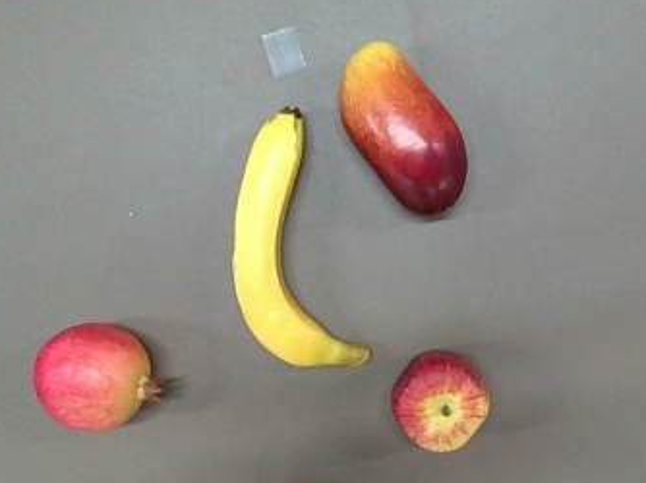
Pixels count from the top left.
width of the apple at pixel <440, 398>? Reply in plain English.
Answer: I'd say 6.4 cm.
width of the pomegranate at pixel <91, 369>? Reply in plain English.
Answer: I'd say 7.7 cm.
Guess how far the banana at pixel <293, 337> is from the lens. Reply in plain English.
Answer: Roughly 53.8 cm from the viewpoint.
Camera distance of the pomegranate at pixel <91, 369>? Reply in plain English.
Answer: The pomegranate at pixel <91, 369> sits about 50.6 cm away.
